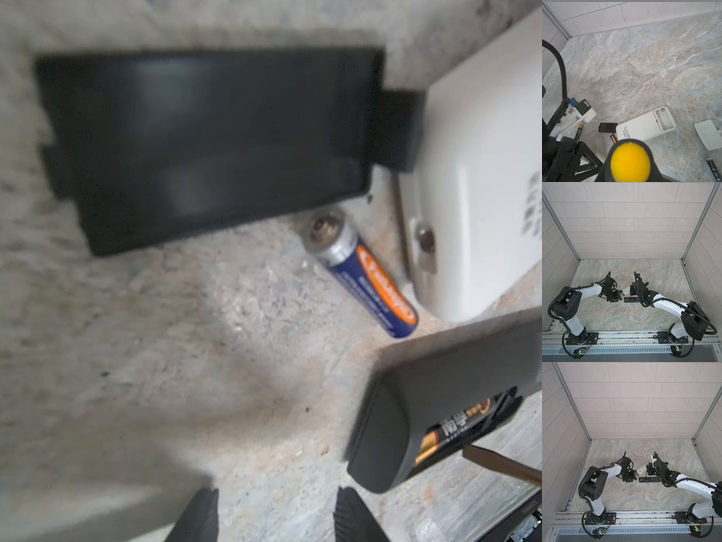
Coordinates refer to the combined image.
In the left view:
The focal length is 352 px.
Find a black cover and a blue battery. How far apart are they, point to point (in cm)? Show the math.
Black cover: pixel (207, 138), depth ≈ 5.2 cm
Blue battery: pixel (359, 280), depth ≈ 7.4 cm
Gap across the image ≈ 3.3 cm
Depth gap = 7.4 − 5.2 = 2.2 cm
Distance = √(gap across the image² + depth gap²) = √(3.3² + 2.2²) = 4.0 cm
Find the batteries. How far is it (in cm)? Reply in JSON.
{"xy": [461, 425], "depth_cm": 12.2}
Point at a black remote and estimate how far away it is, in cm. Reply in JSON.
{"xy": [502, 362], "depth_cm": 13.0}
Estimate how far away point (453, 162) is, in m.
0.063
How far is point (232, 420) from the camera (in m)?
0.088
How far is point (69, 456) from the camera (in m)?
0.068
